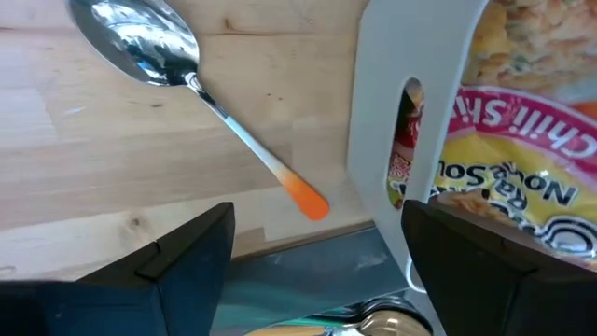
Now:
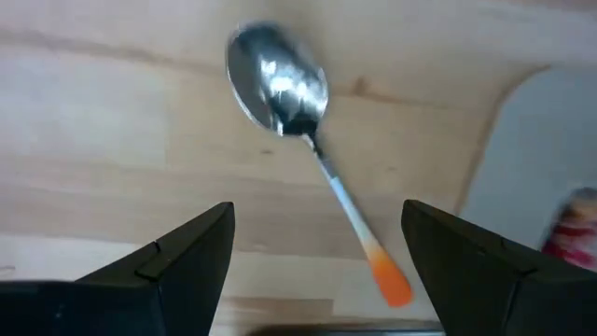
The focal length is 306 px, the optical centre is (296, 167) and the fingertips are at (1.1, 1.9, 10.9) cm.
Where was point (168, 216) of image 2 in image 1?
[80, 187]
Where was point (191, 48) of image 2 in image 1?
[36, 10]
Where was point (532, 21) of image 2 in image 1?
out of view
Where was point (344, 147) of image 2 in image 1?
[229, 86]
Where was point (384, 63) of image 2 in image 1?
out of view
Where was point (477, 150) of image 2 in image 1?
[350, 66]
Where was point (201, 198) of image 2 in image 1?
[106, 162]
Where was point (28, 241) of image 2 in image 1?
out of view
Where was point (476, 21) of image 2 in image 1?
out of view
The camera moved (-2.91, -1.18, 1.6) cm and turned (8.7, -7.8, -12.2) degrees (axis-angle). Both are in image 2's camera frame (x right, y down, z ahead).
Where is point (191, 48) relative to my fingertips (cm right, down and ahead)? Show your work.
In image 1: (36, 10)
Lens distortion: small
With the camera's turn undone = (36, 10) rotated by (-8.7, 7.8, 12.2) degrees = (142, 37)
Shift in x = 142 - 191 = -49 px
Pixels from centre = 142 - 296 = -154 px
Depth = (focal length * move right - pixels from centre * move ahead) / shift = (306 * (-2.91) - (-154) * 1.6) / (-49) = (-890.46 - (-246.4)) / (-49) = -644.06 / (-49) = 13.1 cm
Right of the camera = (x - centre x) * depth / focal length = (191 - 296) * 13.1 / 306 = -4.5 cm
Down from the camera = (y - centre y) * depth / focal length = (48 - 167) * 13.1 / 306 = -5.1 cm
Offset = (right, down, depth) - fingertips = (-4.5, -5.1, 13.1) - (1.1, 1.9, 10.9) = (-5.6, -7.0, 2.2) cm
Between the fingers? no
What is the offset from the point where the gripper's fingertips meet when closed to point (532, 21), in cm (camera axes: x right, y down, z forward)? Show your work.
In image 1: out of view, so can't triangulate
Depth by eye ~ 13.0 cm
Right of the camera ~ 10.2 cm
Down from the camera ~ -6.3 cm
Offset = (right, down, depth) - fingertips = (10.2, -6.3, 13.0) - (1.1, 1.9, 10.9) = (9.1, -8.2, 2.1) cm
Between the fingers? no
